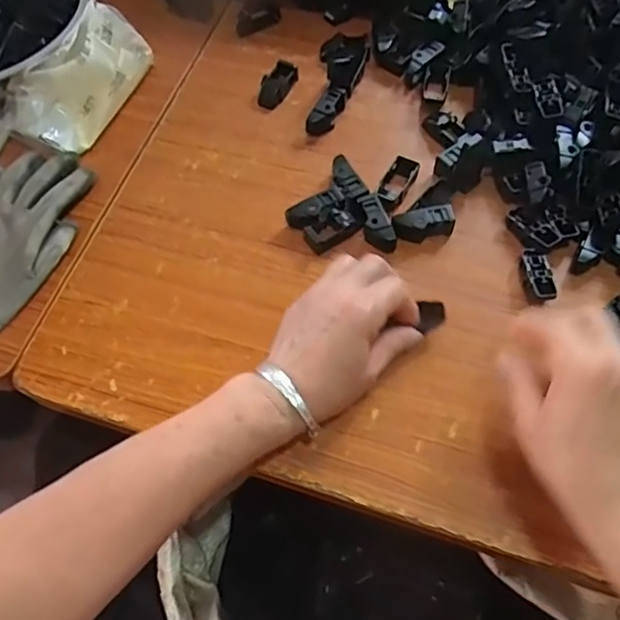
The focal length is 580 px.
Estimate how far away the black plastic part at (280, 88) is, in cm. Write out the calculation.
Opposite edges: (291, 62), (259, 106)
Actual size ≈ 5.3 cm
Apparent size = √((291 − 259)² + (106 − 62)²) = 54 px
Depth = focal length × actual size / apparent size = 580 × 5.3 / 54 = 56.9 cm
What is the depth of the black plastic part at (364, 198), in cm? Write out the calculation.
Opposite edges: (336, 156), (391, 252)
Actual size ≈ 9.5 cm
Apparent size = √((391 − 336)² + (252 − 156)²) = 111 px
Depth = focal length × actual size / apparent size = 580 × 9.5 / 111 = 49.6 cm
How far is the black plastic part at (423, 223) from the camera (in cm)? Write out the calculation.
Opposite edges: (394, 230), (455, 216)
Actual size ≈ 5.2 cm
Apparent size = √((455 − 394)² + (230 − 216)²) = 63 px
Depth = focal length × actual size / apparent size = 580 × 5.2 / 63 = 47.9 cm
